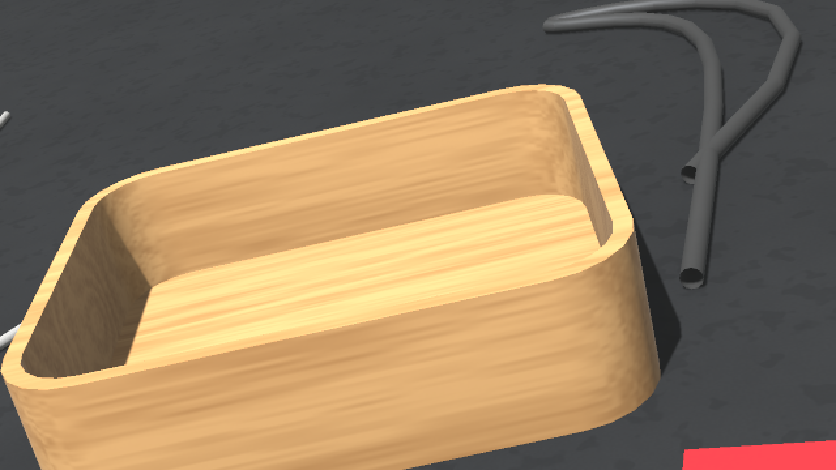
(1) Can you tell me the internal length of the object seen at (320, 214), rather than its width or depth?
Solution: 13.1cm
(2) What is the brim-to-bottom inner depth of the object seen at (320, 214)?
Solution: 3.2cm
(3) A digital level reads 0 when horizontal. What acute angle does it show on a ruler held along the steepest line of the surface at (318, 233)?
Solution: 90°
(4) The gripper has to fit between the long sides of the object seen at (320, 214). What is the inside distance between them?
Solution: 11.4cm
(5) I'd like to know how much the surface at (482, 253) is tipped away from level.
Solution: 0°
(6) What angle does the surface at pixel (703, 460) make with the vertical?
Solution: 90°
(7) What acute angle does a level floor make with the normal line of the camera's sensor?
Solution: 24°
